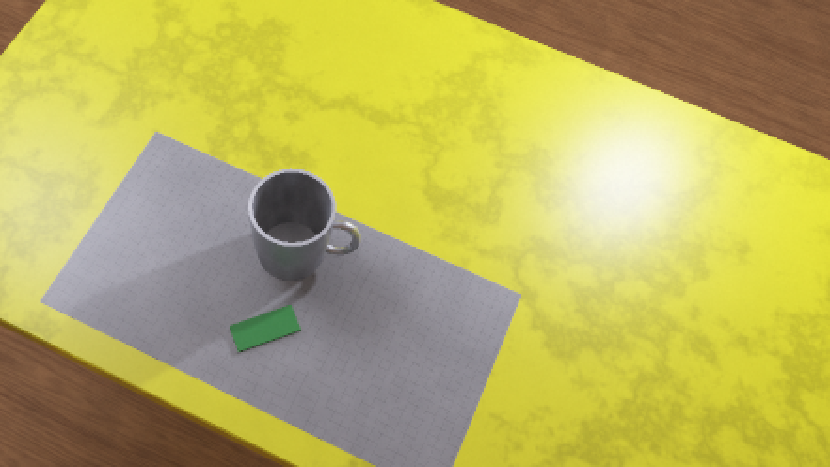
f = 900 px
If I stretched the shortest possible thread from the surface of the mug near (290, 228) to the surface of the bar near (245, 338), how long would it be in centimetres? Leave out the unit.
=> 3.1
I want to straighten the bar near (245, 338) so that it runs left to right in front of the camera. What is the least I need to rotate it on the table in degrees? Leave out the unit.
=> 24
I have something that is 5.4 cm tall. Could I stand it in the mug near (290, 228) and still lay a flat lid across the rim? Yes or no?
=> yes
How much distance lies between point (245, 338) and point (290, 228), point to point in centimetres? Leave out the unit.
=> 14.8
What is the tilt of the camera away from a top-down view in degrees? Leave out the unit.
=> 28
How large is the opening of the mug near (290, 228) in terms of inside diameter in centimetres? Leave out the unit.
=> 8.7
